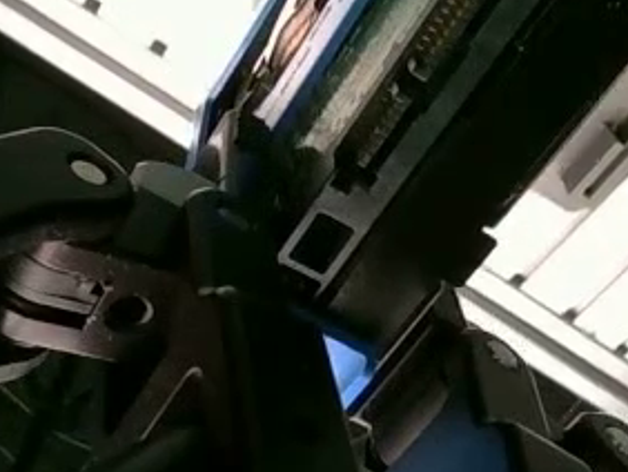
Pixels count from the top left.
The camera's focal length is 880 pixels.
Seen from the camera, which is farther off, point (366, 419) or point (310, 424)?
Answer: Comparing point (310, 424) and point (366, 419), the more distant object is point (366, 419).
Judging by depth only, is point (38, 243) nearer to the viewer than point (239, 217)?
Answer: yes
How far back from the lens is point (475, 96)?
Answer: Along the camera's viewing axis, point (475, 96) is 12.1 centimeters out.
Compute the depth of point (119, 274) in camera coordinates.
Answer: Relative to the camera, point (119, 274) sits at a depth of 10.8 centimeters.
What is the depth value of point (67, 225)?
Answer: The depth of point (67, 225) is 10.2 centimeters.
